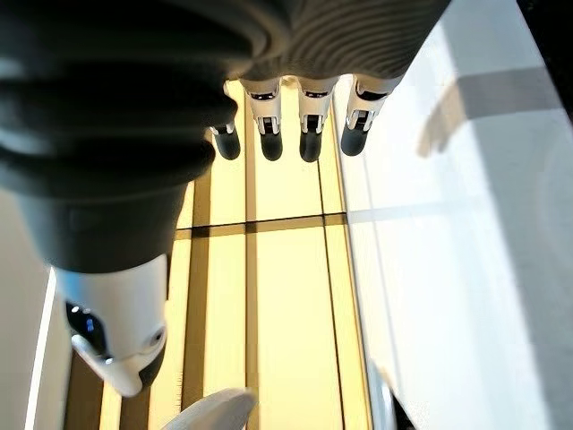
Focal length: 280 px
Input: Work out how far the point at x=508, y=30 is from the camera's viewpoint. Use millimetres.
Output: 115 mm
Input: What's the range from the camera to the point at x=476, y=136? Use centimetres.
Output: 11.6 cm
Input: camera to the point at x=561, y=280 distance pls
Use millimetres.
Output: 85 mm
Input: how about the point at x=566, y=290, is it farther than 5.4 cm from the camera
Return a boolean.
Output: true
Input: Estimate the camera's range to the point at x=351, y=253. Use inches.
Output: 22.4 in
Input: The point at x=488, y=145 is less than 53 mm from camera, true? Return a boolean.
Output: false
